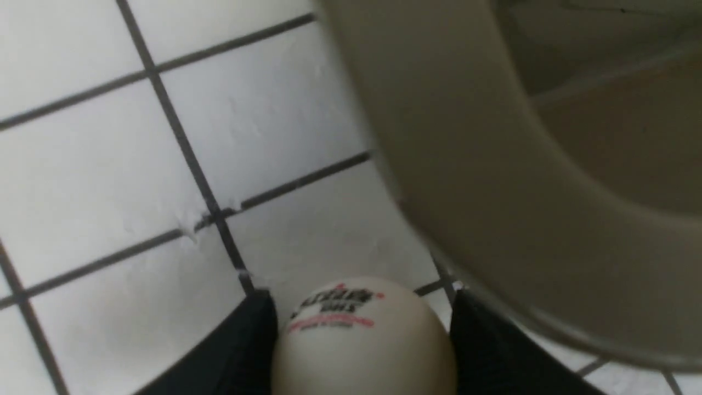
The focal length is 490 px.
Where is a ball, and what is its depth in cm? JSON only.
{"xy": [364, 343], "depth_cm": 9.4}
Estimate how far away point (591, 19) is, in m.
0.14
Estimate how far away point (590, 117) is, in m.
0.14
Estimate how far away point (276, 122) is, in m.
0.13
